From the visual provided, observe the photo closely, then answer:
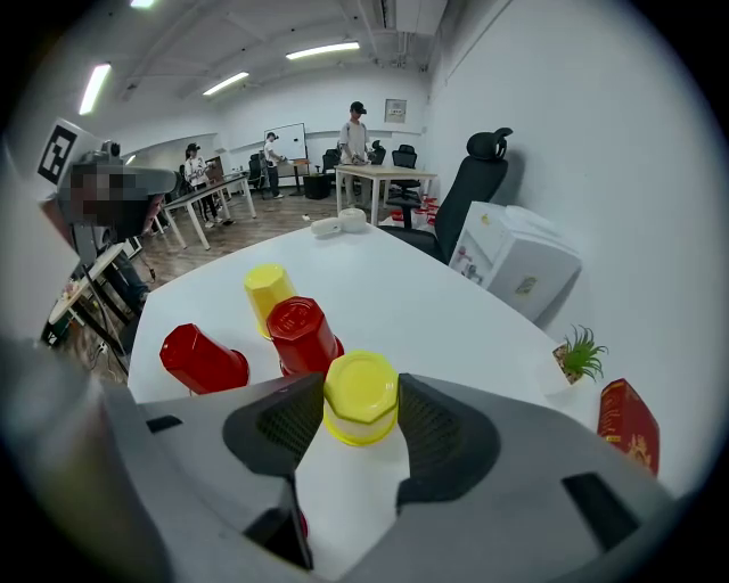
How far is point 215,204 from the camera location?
314.9cm

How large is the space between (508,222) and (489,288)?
0.596ft

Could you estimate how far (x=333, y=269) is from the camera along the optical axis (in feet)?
1.035

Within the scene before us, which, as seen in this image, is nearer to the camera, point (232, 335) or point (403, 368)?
point (403, 368)

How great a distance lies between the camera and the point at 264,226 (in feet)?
7.986

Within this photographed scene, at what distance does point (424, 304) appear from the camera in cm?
25.5

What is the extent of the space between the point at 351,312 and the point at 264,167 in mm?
5206

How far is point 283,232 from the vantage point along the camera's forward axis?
221.6 cm

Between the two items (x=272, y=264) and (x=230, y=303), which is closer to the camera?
(x=272, y=264)

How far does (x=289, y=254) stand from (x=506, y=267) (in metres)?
0.515

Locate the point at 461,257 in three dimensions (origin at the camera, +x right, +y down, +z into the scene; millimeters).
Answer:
(364, -119, 578)

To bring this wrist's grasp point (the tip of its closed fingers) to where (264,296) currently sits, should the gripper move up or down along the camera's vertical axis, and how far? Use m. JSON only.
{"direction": "up", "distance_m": 0.046}

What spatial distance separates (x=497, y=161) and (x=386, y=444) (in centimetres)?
95.2

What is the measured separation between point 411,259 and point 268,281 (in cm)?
27.3

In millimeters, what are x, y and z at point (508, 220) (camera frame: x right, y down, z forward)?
(387, -185, 360)

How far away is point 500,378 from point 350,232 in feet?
1.369

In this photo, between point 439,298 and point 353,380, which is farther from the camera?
point 439,298

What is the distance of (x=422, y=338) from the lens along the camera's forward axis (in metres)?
0.212

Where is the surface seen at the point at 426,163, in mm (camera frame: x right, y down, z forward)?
(1210, -2399, 2732)

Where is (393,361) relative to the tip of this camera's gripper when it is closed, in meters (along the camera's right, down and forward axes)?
(0.043, 0.030, 0.084)

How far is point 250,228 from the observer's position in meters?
2.403

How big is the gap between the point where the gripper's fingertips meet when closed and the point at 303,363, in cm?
5.5

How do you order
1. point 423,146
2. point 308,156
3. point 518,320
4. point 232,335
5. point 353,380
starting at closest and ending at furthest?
point 353,380 < point 232,335 < point 518,320 < point 423,146 < point 308,156

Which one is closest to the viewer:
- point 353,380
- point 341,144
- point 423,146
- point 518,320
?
point 353,380

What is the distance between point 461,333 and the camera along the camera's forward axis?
21.7cm

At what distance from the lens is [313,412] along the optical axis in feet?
0.265

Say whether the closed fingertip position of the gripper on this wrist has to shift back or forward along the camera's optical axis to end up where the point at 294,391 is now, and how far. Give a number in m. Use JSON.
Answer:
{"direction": "back", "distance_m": 0.038}
